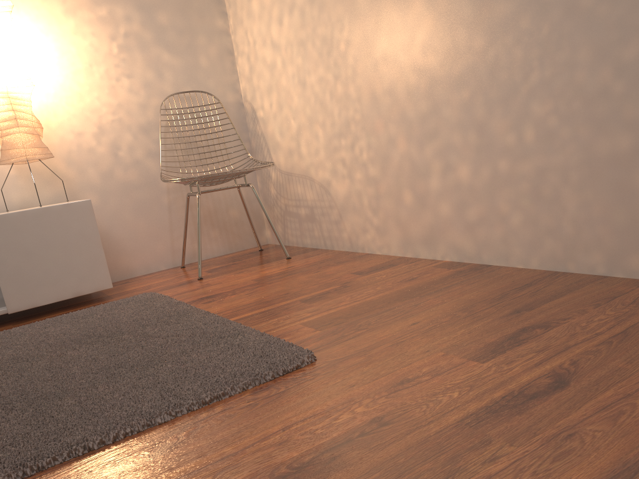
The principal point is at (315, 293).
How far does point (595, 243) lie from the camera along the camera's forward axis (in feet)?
5.34

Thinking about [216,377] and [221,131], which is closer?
[216,377]

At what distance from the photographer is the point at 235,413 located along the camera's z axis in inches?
43.9

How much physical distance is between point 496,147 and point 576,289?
0.56 metres

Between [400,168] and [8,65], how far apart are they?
1.67 m

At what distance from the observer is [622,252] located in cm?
157

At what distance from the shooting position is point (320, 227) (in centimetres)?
282

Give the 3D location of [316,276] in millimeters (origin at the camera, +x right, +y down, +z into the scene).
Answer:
(5, -66, 2237)

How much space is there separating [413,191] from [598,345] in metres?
1.18

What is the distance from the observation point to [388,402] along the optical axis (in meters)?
1.05

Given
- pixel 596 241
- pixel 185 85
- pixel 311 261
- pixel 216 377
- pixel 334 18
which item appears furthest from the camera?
pixel 185 85

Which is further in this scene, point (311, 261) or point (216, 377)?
point (311, 261)

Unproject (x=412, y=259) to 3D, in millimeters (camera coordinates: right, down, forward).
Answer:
(400, -136, 2262)

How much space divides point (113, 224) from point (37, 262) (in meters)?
0.63

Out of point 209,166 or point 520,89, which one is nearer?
point 520,89

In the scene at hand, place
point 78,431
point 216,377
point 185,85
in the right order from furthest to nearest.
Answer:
point 185,85, point 216,377, point 78,431

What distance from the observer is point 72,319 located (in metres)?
2.09

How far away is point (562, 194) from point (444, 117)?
53 cm

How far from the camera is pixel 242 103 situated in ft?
10.3

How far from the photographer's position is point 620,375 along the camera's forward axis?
1016 mm

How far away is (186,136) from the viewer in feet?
9.44

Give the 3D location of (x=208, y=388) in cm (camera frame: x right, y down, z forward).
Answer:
(-24, 21, 121)

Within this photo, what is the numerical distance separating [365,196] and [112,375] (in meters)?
1.44
